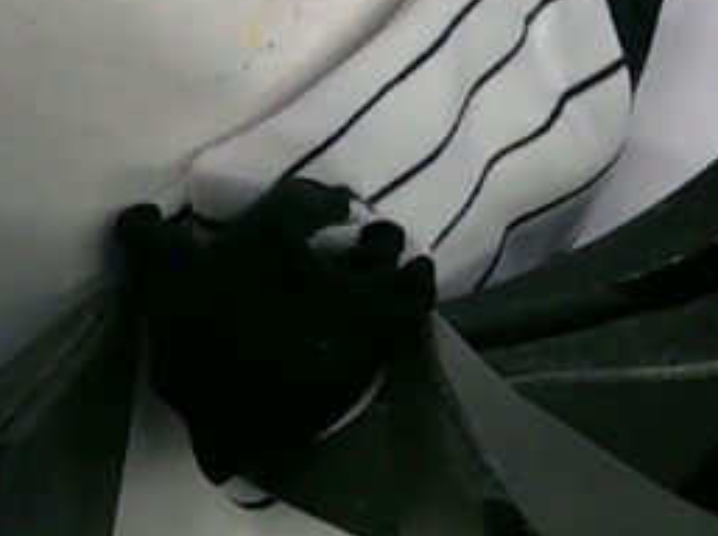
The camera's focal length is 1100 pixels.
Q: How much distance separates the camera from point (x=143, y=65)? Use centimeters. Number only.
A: 14.5
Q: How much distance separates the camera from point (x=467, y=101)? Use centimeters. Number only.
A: 20.3
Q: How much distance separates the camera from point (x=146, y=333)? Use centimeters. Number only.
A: 15.6
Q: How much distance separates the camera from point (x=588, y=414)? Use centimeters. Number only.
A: 17.0
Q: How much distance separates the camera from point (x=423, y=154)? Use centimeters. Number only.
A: 19.5
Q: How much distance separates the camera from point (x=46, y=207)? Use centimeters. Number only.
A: 13.9
